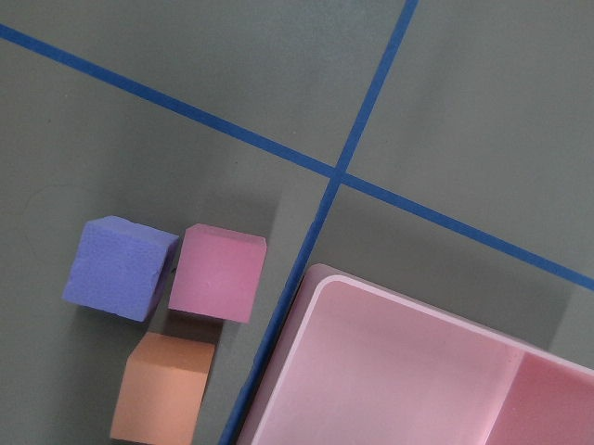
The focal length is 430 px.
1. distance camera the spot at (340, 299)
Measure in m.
The depth is 0.379 metres.
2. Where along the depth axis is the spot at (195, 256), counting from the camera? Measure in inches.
The spot at (195, 256) sits about 12.1 inches away.
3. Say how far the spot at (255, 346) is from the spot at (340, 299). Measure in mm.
approx 85 millimetres
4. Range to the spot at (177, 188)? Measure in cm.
I'd estimate 35.9 centimetres.
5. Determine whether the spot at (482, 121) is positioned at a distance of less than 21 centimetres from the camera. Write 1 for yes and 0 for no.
0
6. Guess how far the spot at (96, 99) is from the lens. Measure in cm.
Somewhere near 34.7 centimetres.
